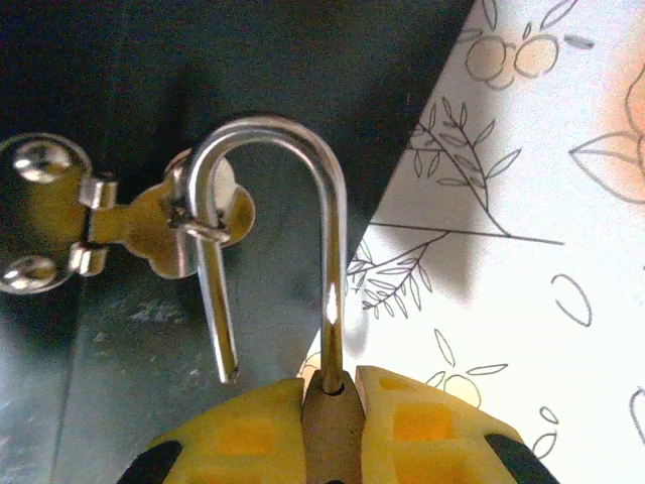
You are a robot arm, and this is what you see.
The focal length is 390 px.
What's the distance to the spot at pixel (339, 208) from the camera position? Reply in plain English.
The spot at pixel (339, 208) sits about 7.6 cm away.
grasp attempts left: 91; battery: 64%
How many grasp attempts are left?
91 grasp attempts
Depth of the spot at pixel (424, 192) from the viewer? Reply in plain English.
Maybe 9.8 cm.
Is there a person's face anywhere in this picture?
No, there isn't.
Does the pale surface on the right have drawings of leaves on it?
Yes, it does.
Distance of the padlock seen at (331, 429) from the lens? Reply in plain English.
Approximately 8.1 cm.
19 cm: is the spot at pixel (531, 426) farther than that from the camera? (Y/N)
N
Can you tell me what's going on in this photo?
Yellow gripper fingers hold an open padlock whose curved metal shackle is hooked through a metal latch on a dark surface, beside a pale cloth or sheet patterned with leaves and fruit.
